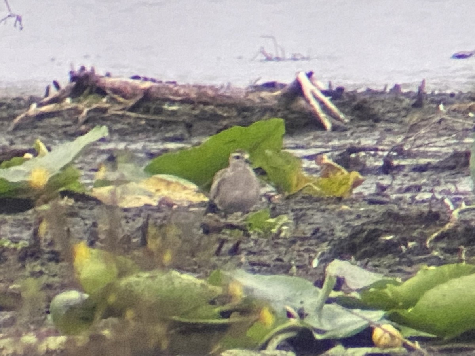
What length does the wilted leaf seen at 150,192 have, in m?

close to 0.27 metres

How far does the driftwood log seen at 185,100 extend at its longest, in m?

0.82 metres or so.

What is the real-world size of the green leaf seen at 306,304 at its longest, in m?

About 0.33 metres.

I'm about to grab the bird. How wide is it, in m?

Approximately 0.12 metres.

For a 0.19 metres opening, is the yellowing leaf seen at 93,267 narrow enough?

yep

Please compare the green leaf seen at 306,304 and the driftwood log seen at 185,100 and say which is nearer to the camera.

The green leaf is in front.

